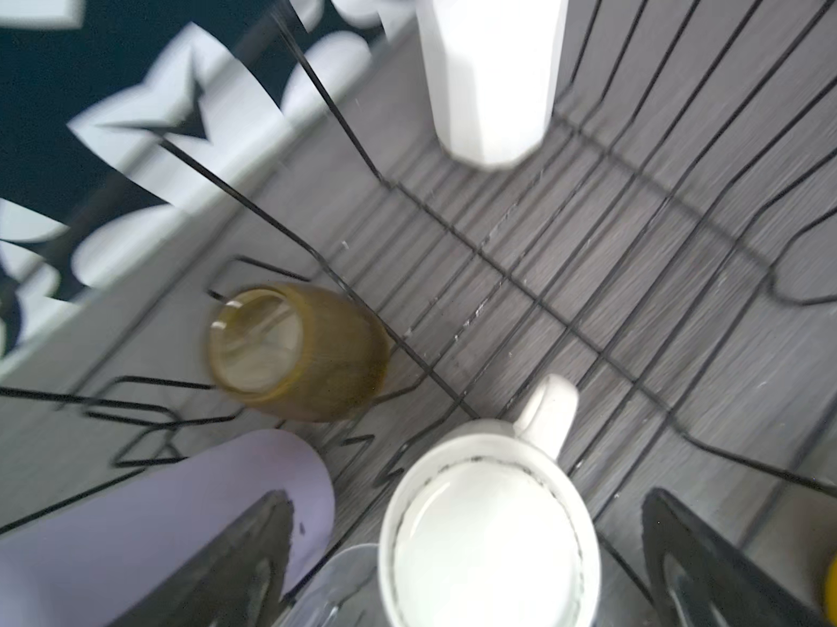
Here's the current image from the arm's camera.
In the plane normal to the approach direction, the tool must move to align with the mug at 487,541 by 1 centimeter to the right and 4 centimeters down.
The mug at 487,541 sits 13 centimeters from the camera.
